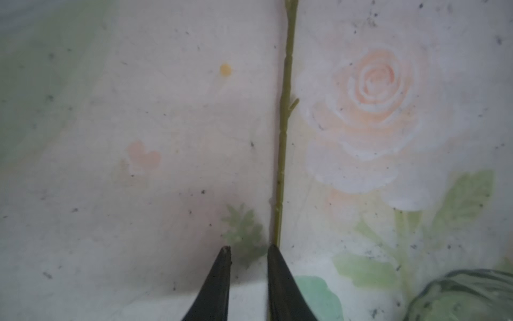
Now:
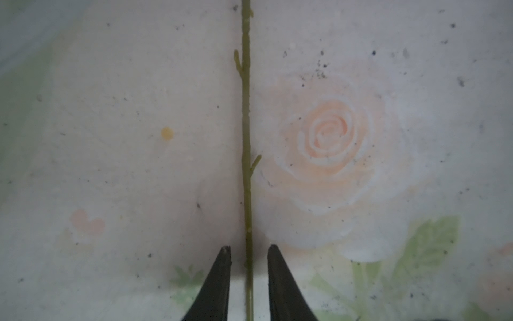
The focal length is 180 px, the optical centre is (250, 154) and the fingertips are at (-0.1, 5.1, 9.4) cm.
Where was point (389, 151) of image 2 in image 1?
[432, 102]
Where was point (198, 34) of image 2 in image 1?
out of view
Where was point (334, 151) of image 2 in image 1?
[382, 98]
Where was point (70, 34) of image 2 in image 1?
out of view
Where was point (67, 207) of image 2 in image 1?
[125, 137]
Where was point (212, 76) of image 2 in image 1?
[271, 18]
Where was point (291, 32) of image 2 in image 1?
out of view
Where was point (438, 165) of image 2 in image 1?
[477, 120]
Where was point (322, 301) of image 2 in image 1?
[365, 248]
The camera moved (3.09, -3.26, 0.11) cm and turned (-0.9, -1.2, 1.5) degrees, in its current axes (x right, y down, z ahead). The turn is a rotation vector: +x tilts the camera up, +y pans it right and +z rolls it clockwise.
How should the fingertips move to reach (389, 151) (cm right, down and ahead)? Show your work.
Same point in image 1: (432, 102)
Lens distortion: small
With the camera's turn undone = (432, 102) rotated by (0.9, 1.2, -1.5) degrees = (439, 93)
Disparity in y = 93 - 151 = -58 px
Pixels from centre = 93 - 154 = -61 px
Depth = (focal length × move down - pixels from centre × move ahead) / disparity = (180 × (-3.26) - (-61) × 0.11) / (-58) = (-586.8 - (-6.71)) / (-58) = -580.09 / (-58) = 10.0 cm
Right of the camera = (x - centre x) × depth / focal length = (389 - 250) × 10.0 / 180 = 7.7 cm
Down from the camera = (y - centre y) × depth / focal length = (151 - 154) × 10.0 / 180 = -0.2 cm
Offset = (right, down, depth) - fingertips = (7.7, -0.2, 10.0) - (-0.1, 5.1, 9.4) = (7.8, -5.3, 0.6) cm
Is that point where the fingertips would close? no
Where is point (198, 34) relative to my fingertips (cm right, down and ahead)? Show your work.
Same point in image 1: out of view, so can't triangulate
Estimated depth ≈ 9.1 cm
Right of the camera ≈ -2.6 cm
Down from the camera ≈ -5.7 cm
Offset = (right, down, depth) - fingertips = (-2.6, -5.7, 9.1) - (-0.1, 5.1, 9.4) = (-2.5, -10.8, -0.3) cm
Is that point where the fingertips would close? no
